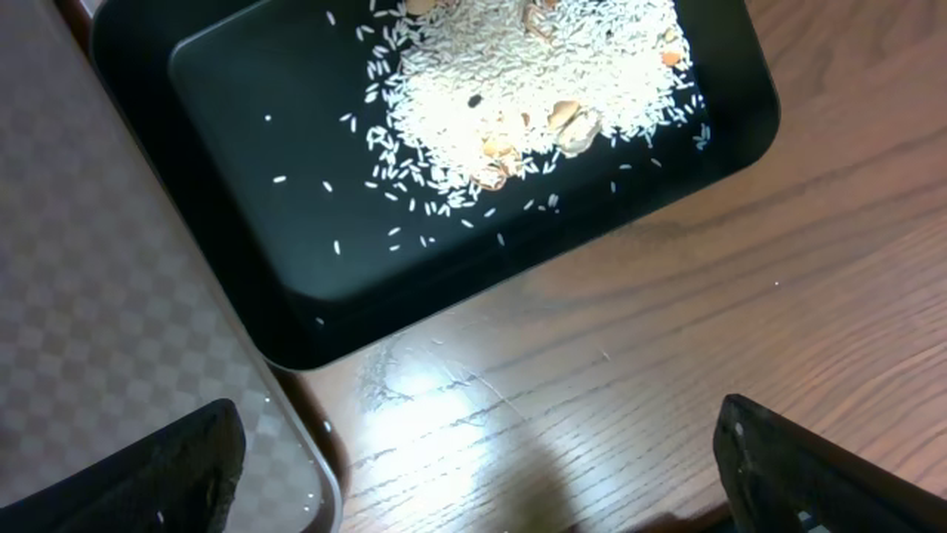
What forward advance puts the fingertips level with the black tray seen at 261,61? 195 millimetres forward.
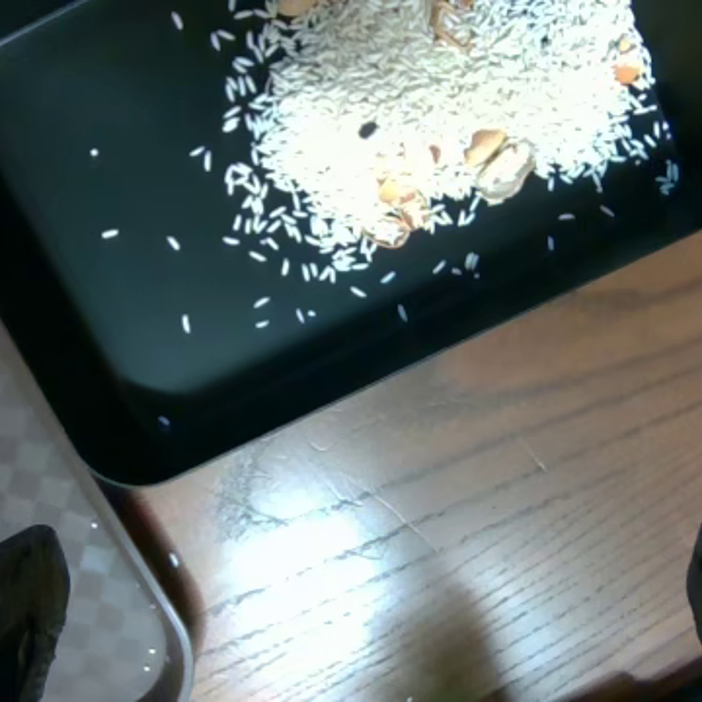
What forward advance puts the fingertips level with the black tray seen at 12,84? 192 millimetres forward.
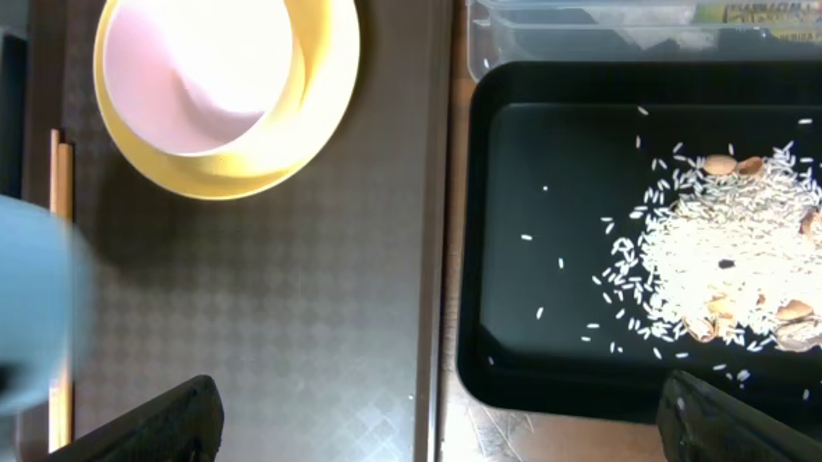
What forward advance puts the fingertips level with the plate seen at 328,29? 246 millimetres forward.
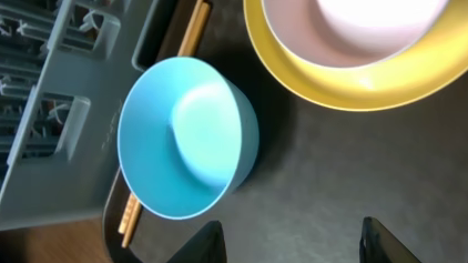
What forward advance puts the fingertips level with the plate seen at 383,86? 159 millimetres forward.
